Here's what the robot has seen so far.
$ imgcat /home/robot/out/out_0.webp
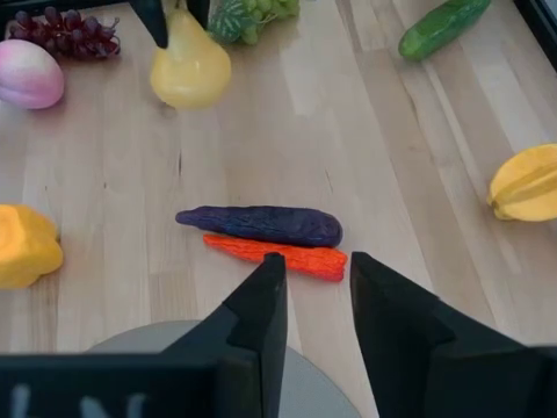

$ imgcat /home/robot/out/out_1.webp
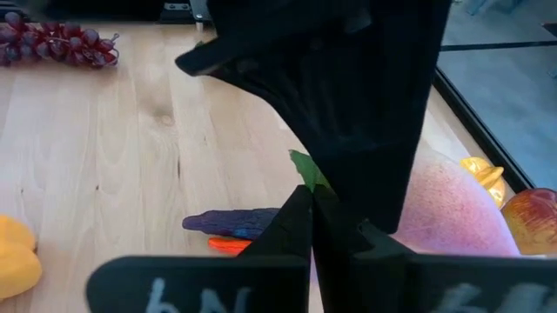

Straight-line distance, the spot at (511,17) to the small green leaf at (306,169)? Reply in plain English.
3.93 m
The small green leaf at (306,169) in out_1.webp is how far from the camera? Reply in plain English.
Looks like 0.11 m.
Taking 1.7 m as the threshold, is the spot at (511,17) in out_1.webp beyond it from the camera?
yes
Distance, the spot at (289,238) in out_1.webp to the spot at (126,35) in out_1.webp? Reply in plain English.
I get 0.50 m.
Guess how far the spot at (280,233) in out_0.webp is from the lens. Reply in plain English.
Close to 0.37 m.
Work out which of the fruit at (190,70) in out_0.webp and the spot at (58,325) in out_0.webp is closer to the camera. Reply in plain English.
The fruit at (190,70) in out_0.webp, it seems.
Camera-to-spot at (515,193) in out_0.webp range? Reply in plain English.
Around 0.36 m.
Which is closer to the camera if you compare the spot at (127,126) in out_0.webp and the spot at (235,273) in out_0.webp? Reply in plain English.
The spot at (235,273) in out_0.webp, it seems.
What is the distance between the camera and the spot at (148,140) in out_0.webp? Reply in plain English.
Estimated at 0.45 m.
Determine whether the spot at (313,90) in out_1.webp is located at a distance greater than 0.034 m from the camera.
yes
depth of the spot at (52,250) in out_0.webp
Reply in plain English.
About 0.36 m.
